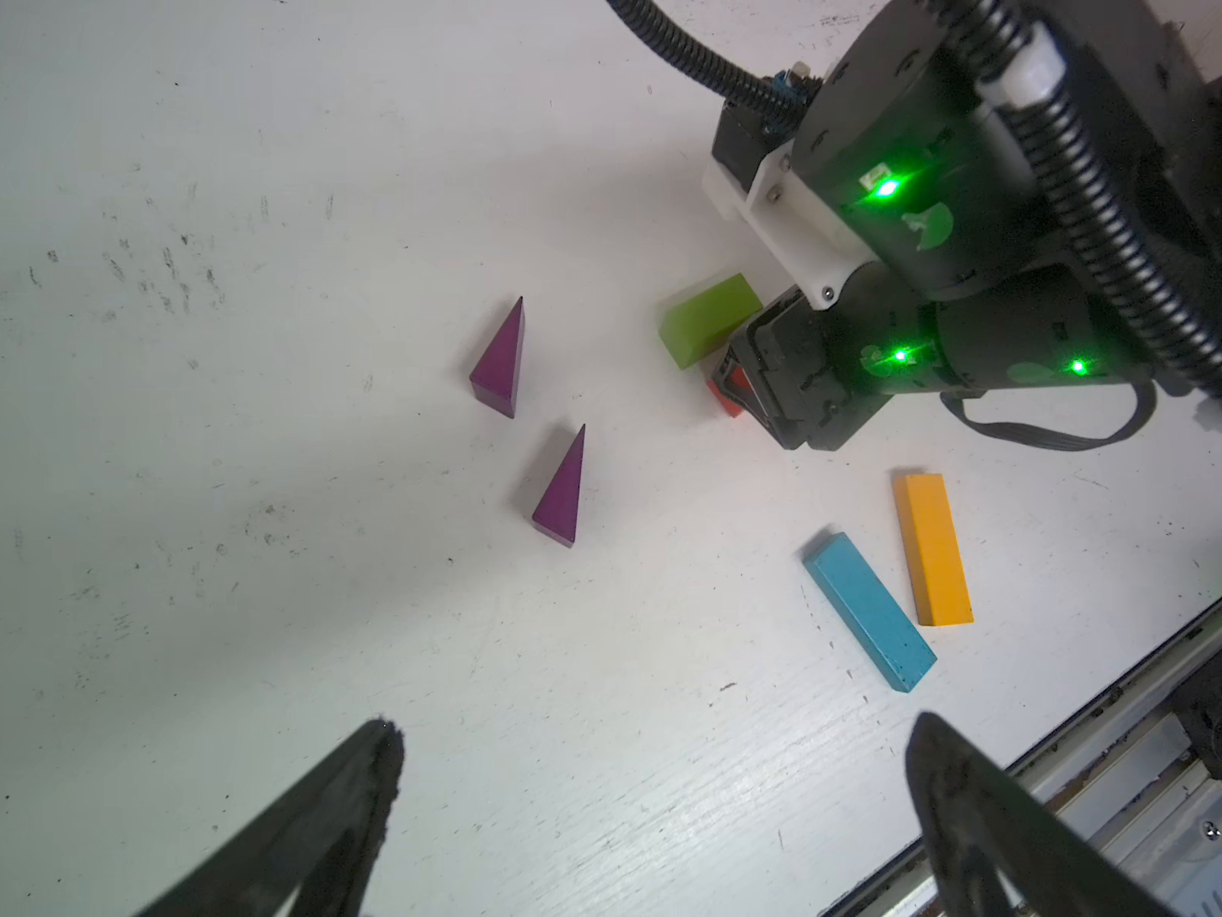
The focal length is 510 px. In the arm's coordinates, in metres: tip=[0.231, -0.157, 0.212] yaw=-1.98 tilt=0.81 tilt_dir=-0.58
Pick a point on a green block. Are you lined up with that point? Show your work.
Green block: pixel (696, 326)
Where the gripper would land if lowered vertically: (590, 674)
Error right in the picture: about 0.057 m
Error up in the picture: about 0.190 m
Picture right, in the arm's axes = (cos(yaw), sin(yaw)) = (cos(-1.98), sin(-1.98)) = (-0.398, -0.917)
Picture up, in the arm's axes = (-sin(yaw), cos(yaw)) = (0.917, -0.398)
Move = error right * picture right + error up * picture up = 0.057 * (-0.398, -0.917) + 0.190 * (0.917, -0.398) = (0.152, -0.128) m
New position = tip + move = (0.231, -0.157) + (0.152, -0.128) = (0.383, -0.285) m
Length of the move = sqrt(0.152^2 + (-0.128)^2) = 0.199 m
Lined up (within 0.02 m)? 0.199 >= 0.02, so no
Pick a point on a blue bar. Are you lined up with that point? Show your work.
Blue bar: pixel (855, 590)
Where the gripper would land if lowered vertically: (590, 674)
Error right in the picture: about 0.157 m
Error up in the picture: about 0.043 m
Picture right, in the arm's axes = (cos(yaw), sin(yaw)) = (cos(-1.98), sin(-1.98)) = (-0.398, -0.917)
Picture up, in the arm's axes = (-sin(yaw), cos(yaw)) = (0.917, -0.398)
Move = error right * picture right + error up * picture up = 0.157 * (-0.398, -0.917) + 0.043 * (0.917, -0.398) = (-0.023, -0.161) m
New position = tip + move = (0.231, -0.157) + (-0.023, -0.161) = (0.208, -0.318) m
Length of the move = sqrt((-0.023)^2 + (-0.161)^2) = 0.163 m
Lined up (within 0.02 m)? 0.163 >= 0.02, so no
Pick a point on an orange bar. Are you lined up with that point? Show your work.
Orange bar: pixel (931, 542)
Where the gripper would land if lowered vertically: (590, 674)
Error right in the picture: about 0.213 m
Error up in the picture: about 0.071 m
Picture right, in the arm's axes = (cos(yaw), sin(yaw)) = (cos(-1.98), sin(-1.98)) = (-0.398, -0.917)
Picture up, in the arm's axes = (-sin(yaw), cos(yaw)) = (0.917, -0.398)
Move = error right * picture right + error up * picture up = 0.213 * (-0.398, -0.917) + 0.071 * (0.917, -0.398) = (-0.020, -0.224) m
New position = tip + move = (0.231, -0.157) + (-0.020, -0.224) = (0.211, -0.381) m
Length of the move = sqrt((-0.020)^2 + (-0.224)^2) = 0.225 m
Lined up (within 0.02 m)? 0.225 >= 0.02, so no
